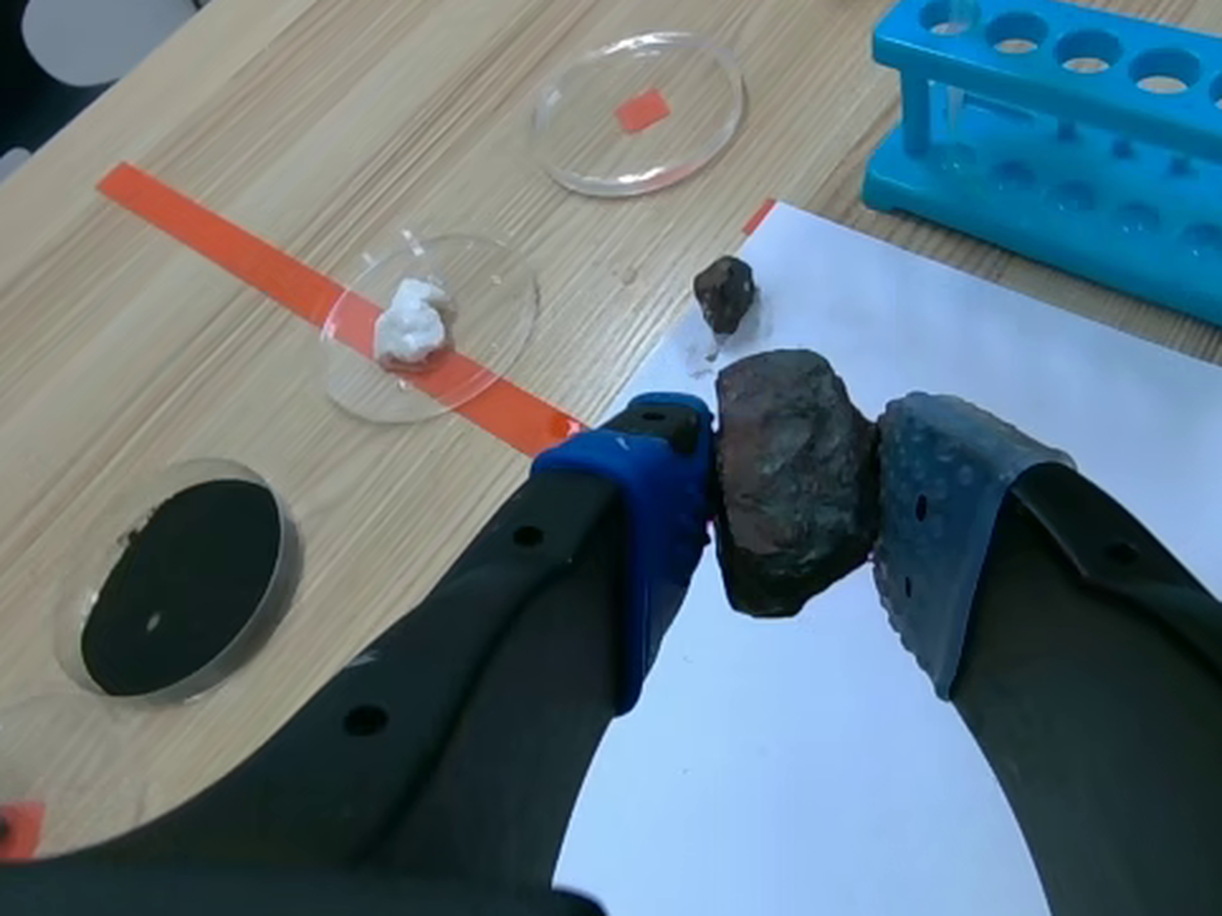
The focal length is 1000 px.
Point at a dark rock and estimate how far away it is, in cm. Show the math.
Location: (800, 469)
Endpoints: (719, 483), (876, 483)
Apparent span = 876 - 719 = 157 px
Physical span ~ 2.3 cm
Depth = focal length * physical span / apparent span = 1000 * 2.3 / 157 = 14.6 cm
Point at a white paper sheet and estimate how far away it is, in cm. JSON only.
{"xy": [800, 848], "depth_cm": 25.6}
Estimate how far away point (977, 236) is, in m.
0.34
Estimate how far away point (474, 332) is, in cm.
37.5
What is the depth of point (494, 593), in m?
0.09
